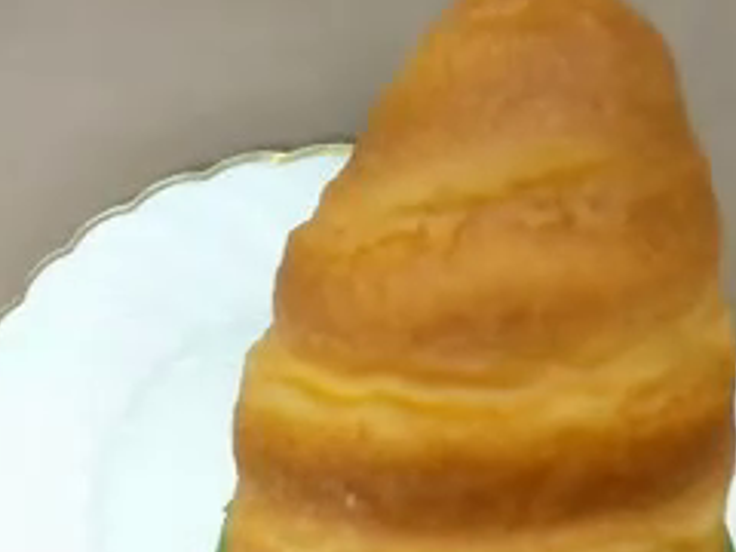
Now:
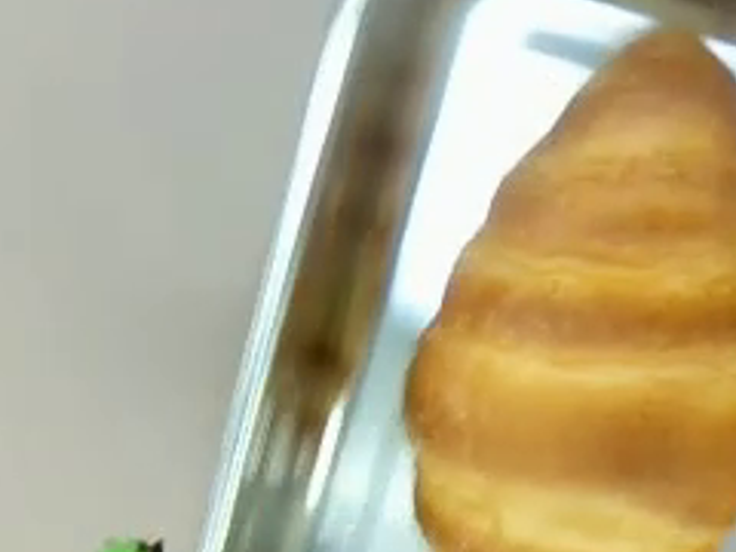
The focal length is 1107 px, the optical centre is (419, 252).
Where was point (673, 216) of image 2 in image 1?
moved
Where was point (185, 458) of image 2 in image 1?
out of view
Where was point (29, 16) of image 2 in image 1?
out of view
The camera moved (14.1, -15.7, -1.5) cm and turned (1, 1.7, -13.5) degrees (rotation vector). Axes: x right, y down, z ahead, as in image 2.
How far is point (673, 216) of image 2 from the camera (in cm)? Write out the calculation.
In image 1: it moved, so can't triangulate
Depth by eye ≈ 18.9 cm
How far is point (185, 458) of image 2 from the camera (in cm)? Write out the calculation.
In image 1: out of view, so can't triangulate
Depth by eye ≈ 24.8 cm
